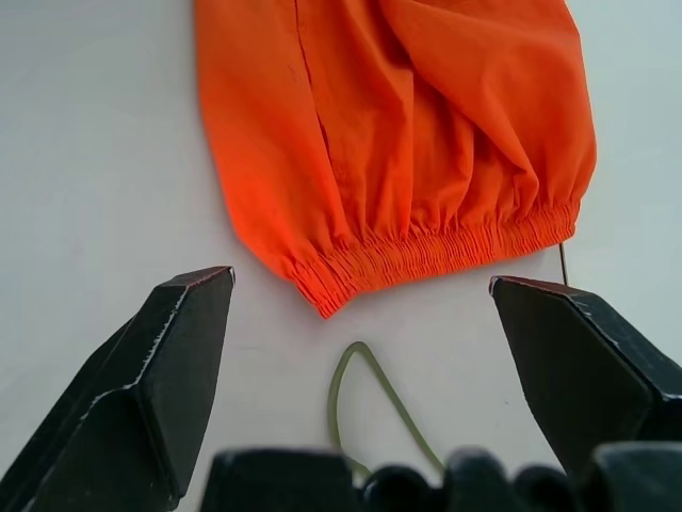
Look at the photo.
the camera and pixel (213, 306) less than 7 cm apart?
Answer: no
the camera and pixel (567, 341) less than 10 cm apart?
Answer: yes
the camera and pixel (258, 57) less than 30 cm apart?
Answer: yes
the camera and pixel (447, 237) less than 10 cm apart?
Answer: no
the camera and pixel (572, 203) less than 15 cm apart?
Answer: no
the camera and pixel (547, 168) less than 50 cm apart?
Answer: yes
Give the depth of pixel (520, 318) relative to the camera.
Answer: 9.0 cm
